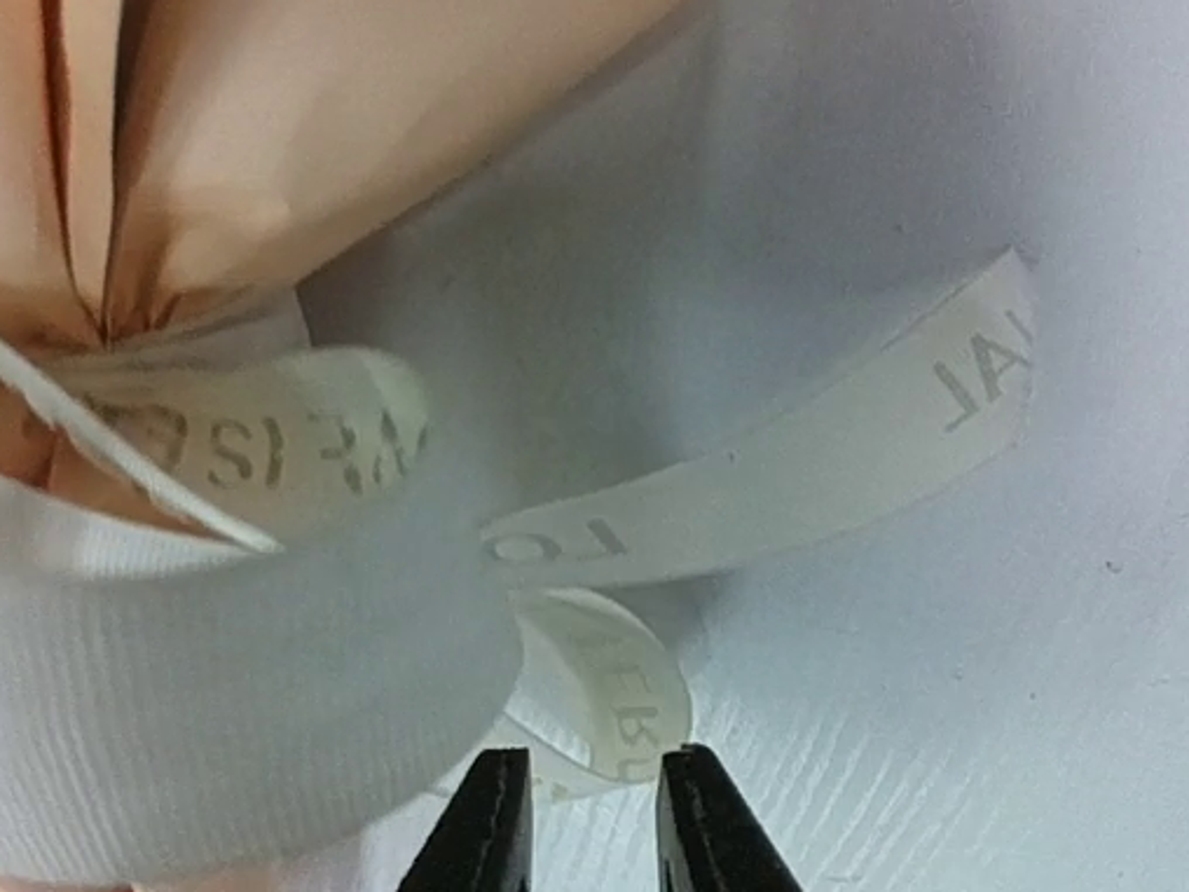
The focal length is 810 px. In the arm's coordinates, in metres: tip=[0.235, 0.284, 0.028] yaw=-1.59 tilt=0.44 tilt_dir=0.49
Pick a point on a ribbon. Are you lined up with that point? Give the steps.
Ribbon: pixel (623, 691)
Where the gripper would land: (648, 680)
Offset right in the picture ≈ -0.004 m
Offset up in the picture ≈ -0.001 m
Picture right, in the arm's axes = (cos(yaw), sin(yaw)) = (cos(-1.59), sin(-1.59)) = (-0.019, -1.000)
Picture up, in the arm's axes = (-sin(yaw), cos(yaw)) = (1.000, -0.019)
Move = offset right × picture right + offset up × picture up = -0.004 × (-0.019, -1.000) + (-0.001) × (1.000, -0.019) = (-0.001, 0.004) m
Goal = tip + move = (0.235, 0.284) + (-0.001, 0.004) = (0.234, 0.288) m
Distance to move = √((-0.001)² + 0.004²) = 0.004 m
Lined up (within 0.02 m)? 0.004 < 0.02, so yes
